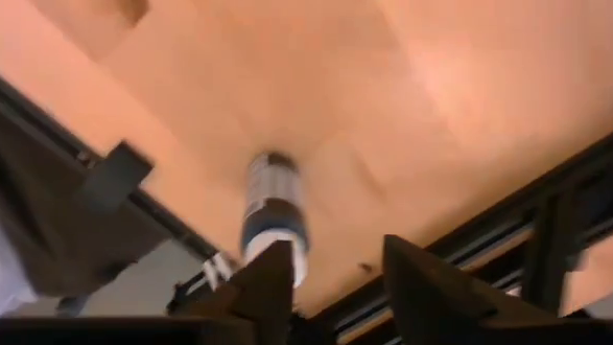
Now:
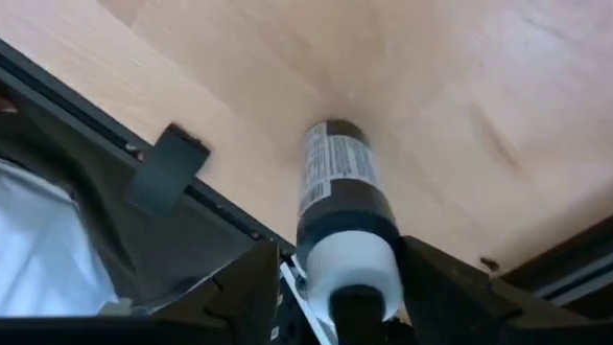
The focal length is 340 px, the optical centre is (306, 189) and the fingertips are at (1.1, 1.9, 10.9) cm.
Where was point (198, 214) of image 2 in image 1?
[135, 216]
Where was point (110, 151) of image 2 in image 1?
[59, 155]
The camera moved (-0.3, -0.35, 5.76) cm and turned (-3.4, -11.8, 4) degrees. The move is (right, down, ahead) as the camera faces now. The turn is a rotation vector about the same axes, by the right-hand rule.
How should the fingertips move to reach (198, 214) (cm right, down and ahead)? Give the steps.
In image 1: (135, 216)
Lens distortion: small
Without the rotation = (135, 216) rotated by (3.4, 11.8, -4) degrees = (217, 203)
Parallax in x = 217 − 198 = 19 px
Pixels from centre = 217 − 306 = -89 px
Depth = (focal length × move right − pixels from centre × move ahead) / parallax = (340 × (-0.3) − (-89) × 5.76) / 19 = (-102 − (-512.64)) / 19 = 410.64 / 19 = 21.6 cm
Right of the camera = (x − centre x) × depth / focal length = (198 − 306) × 21.6 / 340 = -6.9 cm
Down from the camera = (y − centre y) × depth / focal length = (214 − 189) × 21.6 / 340 = 1.6 cm
From the fingertips = (right, down, depth) − fingertips = (-6.9, 1.6, 21.6) − (1.1, 1.9, 10.9) = (-8.0, -0.3, 10.7) cm
Between the fingers? no
